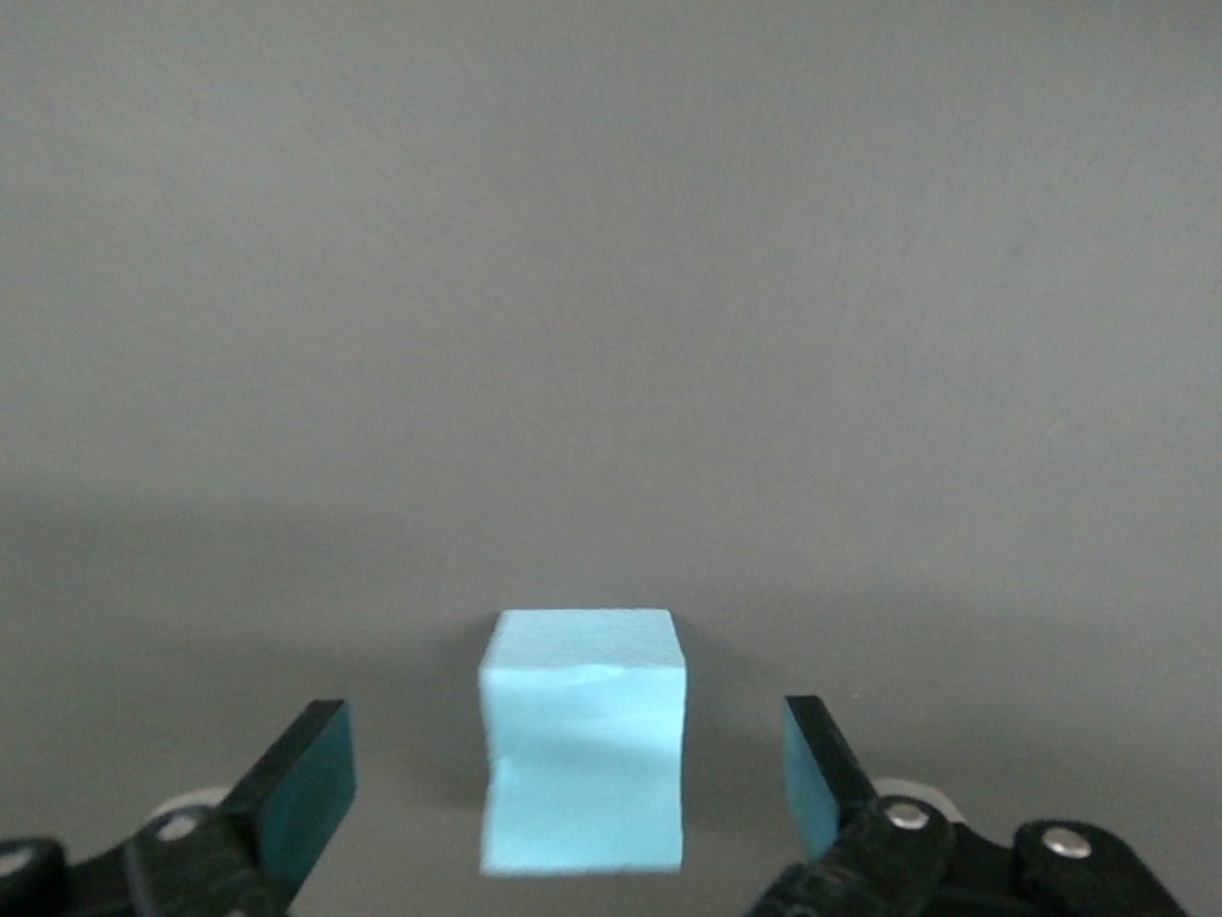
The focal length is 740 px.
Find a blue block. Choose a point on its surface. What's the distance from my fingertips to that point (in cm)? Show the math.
Where the fingertips would meet: pixel (570, 746), depth ≈ 16.4 cm
Blue block: pixel (583, 734), depth ≈ 22.1 cm
Ahead = object depth - fingertip depth = 22.1 - 16.4 = 5.7 cm
Right of the fingertips ≈ 0.0 cm
Down from the fingertips ≈ 1.8 cm
Straight-line distance = sqrt(ahead^2 + right^2 + down^2) = sqrt(5.7^2 + 0.0^2 + 1.8^2) = 6.0 cm
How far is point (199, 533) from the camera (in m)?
0.268
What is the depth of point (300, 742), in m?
0.131
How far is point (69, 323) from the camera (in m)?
0.258
